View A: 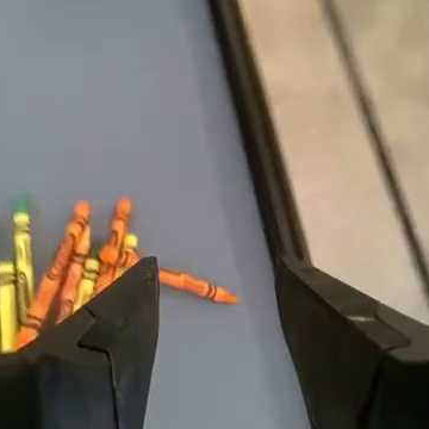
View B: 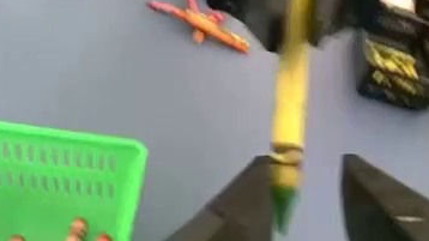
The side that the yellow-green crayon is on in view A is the left.
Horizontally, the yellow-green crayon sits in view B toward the right.
